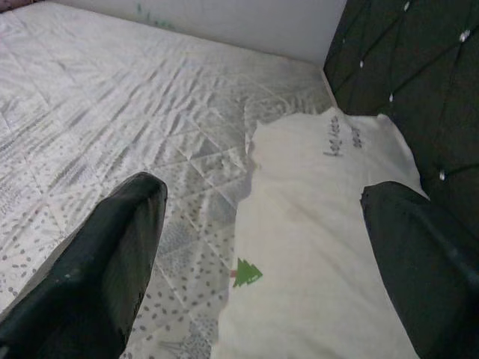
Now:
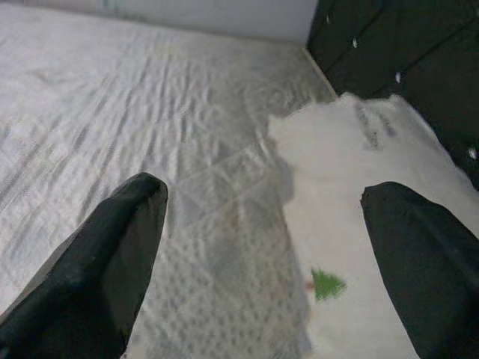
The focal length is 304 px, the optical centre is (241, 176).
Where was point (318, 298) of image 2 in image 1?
[235, 285]
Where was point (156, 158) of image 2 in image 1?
[140, 146]
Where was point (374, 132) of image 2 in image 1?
[341, 141]
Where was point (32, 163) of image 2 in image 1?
[27, 134]
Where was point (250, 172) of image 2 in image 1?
[226, 171]
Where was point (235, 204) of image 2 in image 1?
[201, 196]
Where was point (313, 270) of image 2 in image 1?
[239, 259]
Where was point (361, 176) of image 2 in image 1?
[311, 179]
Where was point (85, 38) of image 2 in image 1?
[113, 38]
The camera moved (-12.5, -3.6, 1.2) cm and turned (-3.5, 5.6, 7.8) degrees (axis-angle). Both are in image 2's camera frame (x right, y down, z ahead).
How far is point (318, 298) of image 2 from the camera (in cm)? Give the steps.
Match in image 1: (235, 285)
Lens distortion: small
With the camera's turn undone = (235, 285) rotated by (3.5, -5.6, -7.8) degrees = (219, 267)
Shift in x = 219 − 318 = -99 px
Pixels from centre = 219 − 241 = -22 px
Depth = (focal length × move right − pixels from centre × move ahead) / shift = (304 × (-12.5) − (-22) × 1.2) / (-99) = (-3800 − (-26.4)) / (-99) = -3773.6 / (-99) = 38.1 cm
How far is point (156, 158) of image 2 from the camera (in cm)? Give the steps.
Match in image 1: (140, 146)
Lens distortion: small
With the camera's turn undone = (140, 146) rotated by (3.5, -5.6, -7.8) degrees = (100, 142)
Shift in x = 100 − 156 = -56 px
Pixels from centre = 100 − 241 = -141 px
Depth = (focal length × move right − pixels from centre × move ahead) / shift = (304 × (-12.5) − (-141) × 1.2) / (-56) = (-3800 − (-169.2)) / (-56) = -3630.8 / (-56) = 64.8 cm
